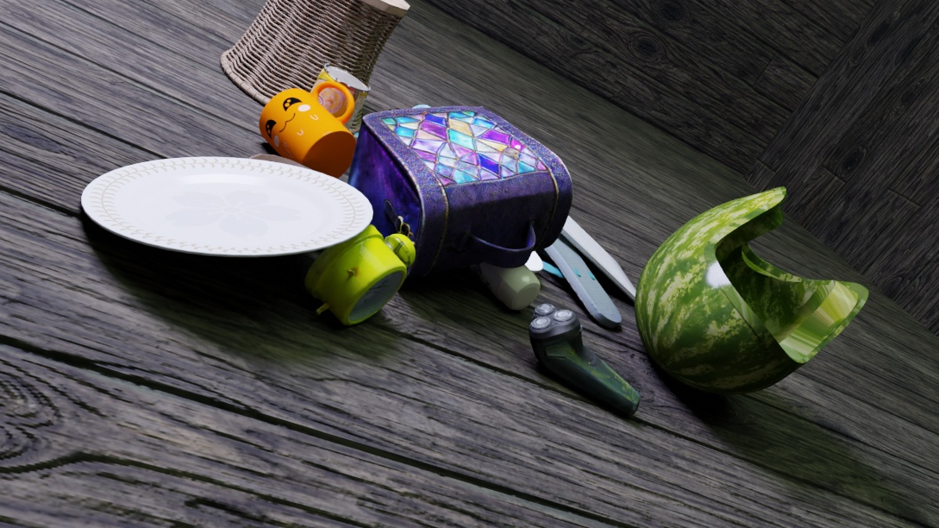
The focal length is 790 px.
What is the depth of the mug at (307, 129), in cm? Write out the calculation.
Opposite edges: (260, 133), (351, 133)
Real size across the line of sight ≈ 10.8 cm
Size in pixels = 351 - 260 = 91 px
Depth = focal length · real size / size in pixels = 790 · 10.8 / 91 = 93.8 cm
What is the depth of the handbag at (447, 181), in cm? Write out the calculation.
Opposite edges: (349, 183), (572, 183)
Real size across the line of sight ≈ 24.6 cm
Size in pixels = 572 - 349 = 223 px
Depth = focal length · real size / size in pixels = 790 · 24.6 / 223 = 87.1 cm
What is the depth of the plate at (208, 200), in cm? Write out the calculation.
Opposite edges: (81, 200), (372, 213)
Real size across the line of sight ≈ 25.3 cm
Size in pixels = √((372 - 81)² + (213 - 200)²) = 291 px
Depth = focal length · real size / size in pixels = 790 · 25.3 / 291 = 68.7 cm
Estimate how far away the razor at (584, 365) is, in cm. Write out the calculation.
Opposite edges: (538, 304), (627, 416)
Real size across the line of sight ≈ 14.9 cm
Size in pixels = √((627 - 538)² + (416 - 304)²) = 143 px
Depth = focal length · real size / size in pixels = 790 · 14.9 / 143 = 82.3 cm
